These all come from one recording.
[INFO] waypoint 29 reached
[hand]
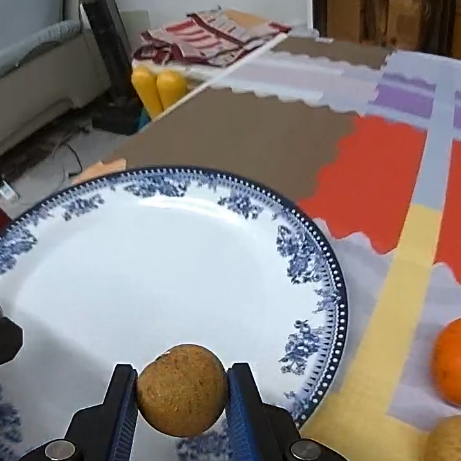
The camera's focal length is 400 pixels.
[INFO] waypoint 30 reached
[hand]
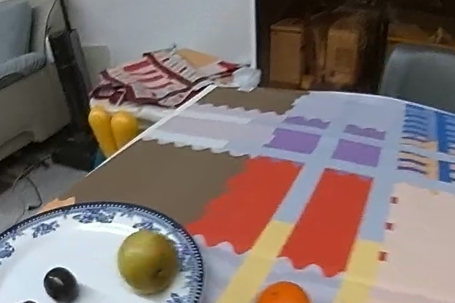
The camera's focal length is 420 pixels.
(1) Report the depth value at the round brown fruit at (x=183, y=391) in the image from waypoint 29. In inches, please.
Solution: 4.2 inches or so.
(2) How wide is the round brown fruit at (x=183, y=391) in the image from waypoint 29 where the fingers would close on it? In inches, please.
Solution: That'd be about 1.1 inches.
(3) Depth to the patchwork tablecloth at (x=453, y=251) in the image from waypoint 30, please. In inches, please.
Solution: Around 13.8 inches.
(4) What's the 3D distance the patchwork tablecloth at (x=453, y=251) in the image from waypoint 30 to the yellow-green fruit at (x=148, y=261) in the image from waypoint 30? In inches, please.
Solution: My estimate is 11.1 inches.
